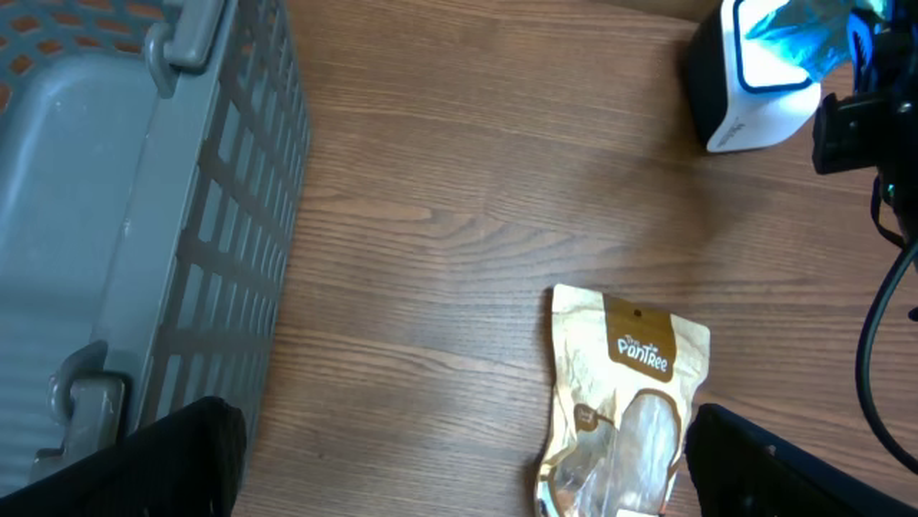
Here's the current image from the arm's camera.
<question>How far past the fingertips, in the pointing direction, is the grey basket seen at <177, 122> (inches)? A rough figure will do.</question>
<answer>~4 inches</answer>
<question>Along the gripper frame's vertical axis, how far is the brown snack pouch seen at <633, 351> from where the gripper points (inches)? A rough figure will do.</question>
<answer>6 inches down</answer>
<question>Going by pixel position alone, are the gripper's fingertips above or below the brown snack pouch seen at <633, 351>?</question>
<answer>below</answer>
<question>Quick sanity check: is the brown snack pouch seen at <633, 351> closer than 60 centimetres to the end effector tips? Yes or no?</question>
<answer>yes</answer>
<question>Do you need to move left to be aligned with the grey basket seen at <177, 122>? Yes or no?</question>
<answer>yes</answer>
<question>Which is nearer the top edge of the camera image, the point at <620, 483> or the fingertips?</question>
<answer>the fingertips</answer>
